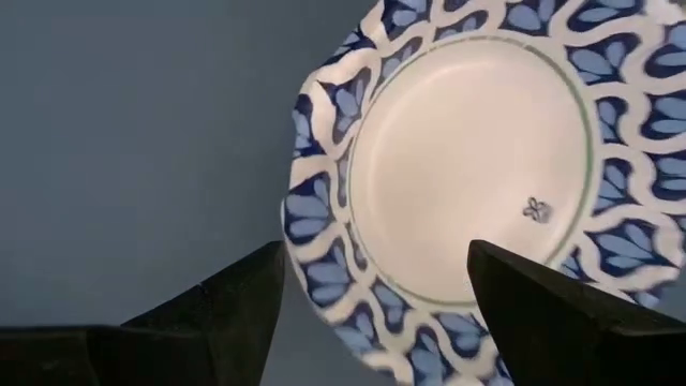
Q: Please compare the spot at (638,311) and the spot at (269,183) and say which is nearer to the camera.
A: the spot at (638,311)
Q: Determine whether the spot at (257,222) is positioned at a distance of less than 20 inches from the camera. Write 1 for yes and 0 for no.
A: 1
Q: In the actual world, the spot at (461,276) is how far from the spot at (97,30)? No need to be exact. Write numbers in words.
A: seven inches
Q: Find the distance between the spot at (638,311) and the spot at (224,214). No need to be exact. Write numbers in words.
A: six inches
Q: Where along the depth axis is the spot at (68,20), counting from the camera? No need to be exact. Write numbers in words.
A: five inches
Q: Where along the depth axis is the spot at (97,30), counting from the camera? No need to be exact. Write numbers in words.
A: five inches
